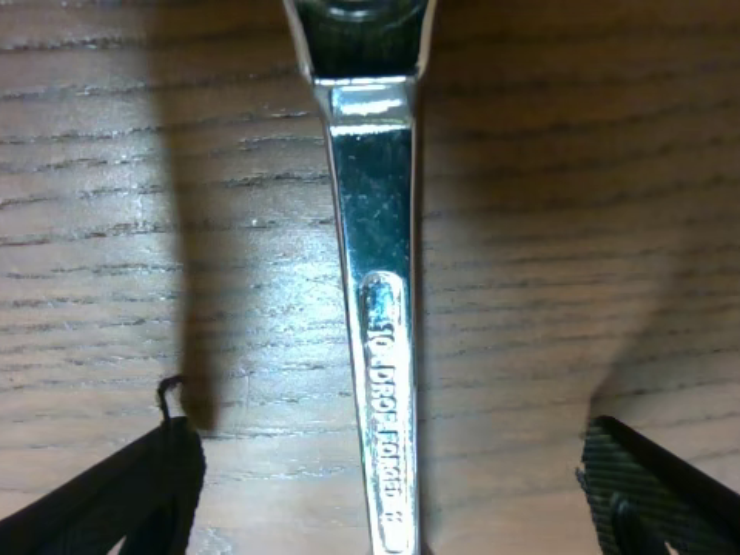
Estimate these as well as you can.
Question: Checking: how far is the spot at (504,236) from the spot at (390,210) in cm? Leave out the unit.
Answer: 1.9

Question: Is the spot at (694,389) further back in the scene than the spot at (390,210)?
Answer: Yep.

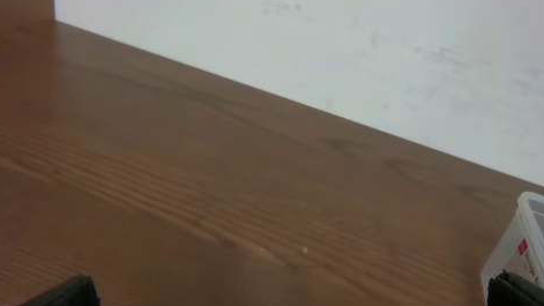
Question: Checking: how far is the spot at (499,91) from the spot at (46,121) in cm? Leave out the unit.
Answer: 59.5

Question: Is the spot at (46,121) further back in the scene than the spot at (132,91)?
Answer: Nope.

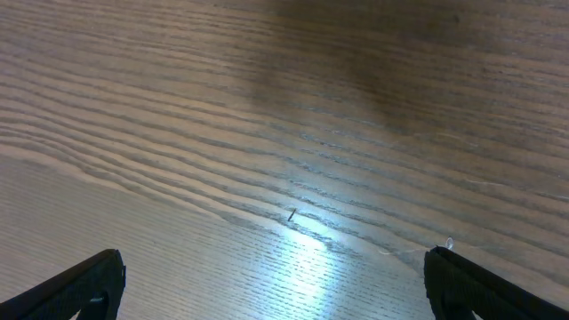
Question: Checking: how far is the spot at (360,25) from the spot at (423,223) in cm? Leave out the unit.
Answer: 13.0

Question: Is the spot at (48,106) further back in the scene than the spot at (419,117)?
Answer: Yep.

